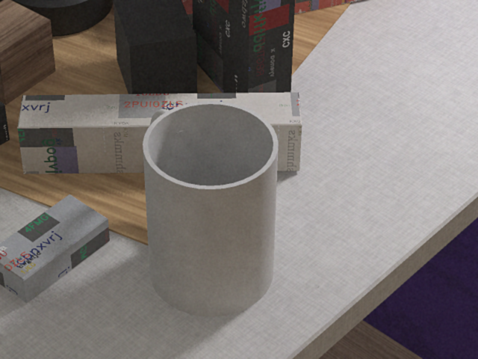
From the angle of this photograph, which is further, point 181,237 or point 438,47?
point 438,47

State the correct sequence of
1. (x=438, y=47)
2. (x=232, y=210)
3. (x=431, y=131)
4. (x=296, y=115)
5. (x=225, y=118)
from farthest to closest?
1. (x=438, y=47)
2. (x=431, y=131)
3. (x=296, y=115)
4. (x=225, y=118)
5. (x=232, y=210)

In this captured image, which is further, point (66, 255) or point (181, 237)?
point (66, 255)

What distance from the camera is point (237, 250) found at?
816 millimetres

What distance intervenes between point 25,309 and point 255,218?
168 millimetres

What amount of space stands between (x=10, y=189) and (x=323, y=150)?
0.231 m

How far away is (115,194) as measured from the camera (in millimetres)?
934

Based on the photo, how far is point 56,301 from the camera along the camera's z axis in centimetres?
86.1

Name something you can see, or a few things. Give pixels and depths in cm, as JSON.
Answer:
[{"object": "mug", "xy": [212, 224], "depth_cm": 79.6}, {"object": "block", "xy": [155, 46], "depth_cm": 97.4}]

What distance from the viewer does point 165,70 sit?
3.251 feet

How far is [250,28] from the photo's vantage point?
938 millimetres

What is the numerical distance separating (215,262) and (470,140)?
0.865 feet

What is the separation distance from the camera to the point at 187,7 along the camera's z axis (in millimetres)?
1055

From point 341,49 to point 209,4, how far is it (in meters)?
0.136

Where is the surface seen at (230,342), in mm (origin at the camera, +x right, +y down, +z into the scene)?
(-5, 103, 836)

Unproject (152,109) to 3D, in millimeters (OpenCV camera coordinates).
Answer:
(-61, -50, 935)

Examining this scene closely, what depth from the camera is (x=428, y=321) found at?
1842 millimetres

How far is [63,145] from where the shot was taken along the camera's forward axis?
0.932 metres
